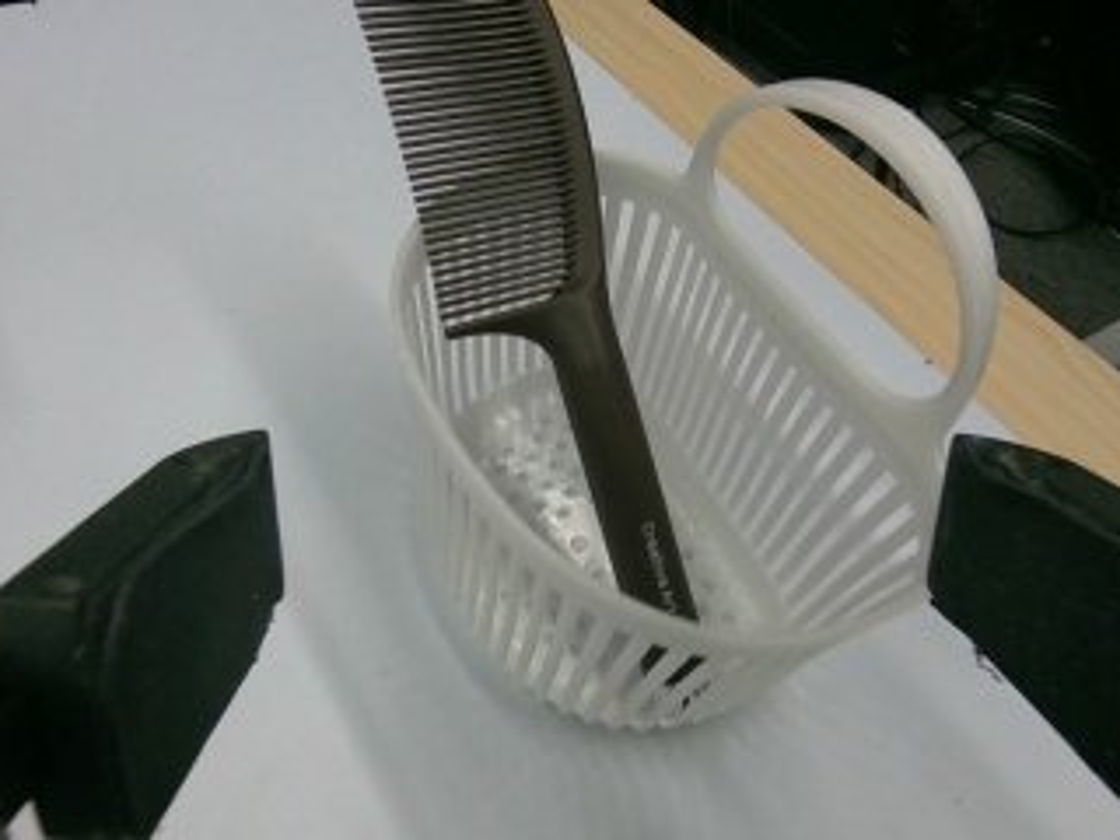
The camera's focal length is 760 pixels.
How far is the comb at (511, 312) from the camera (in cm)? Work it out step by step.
Physical size ≈ 3.5 cm
Endpoints: (446, 330), (608, 287)
Size in pixels = √((608 − 446)² + (330 − 287)²) = 168 px
Depth = focal length × physical size / size in pixels = 760 × 3.5 / 168 = 15.8 cm
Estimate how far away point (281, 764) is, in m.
0.199
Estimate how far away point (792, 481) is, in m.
0.205
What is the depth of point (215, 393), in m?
0.265
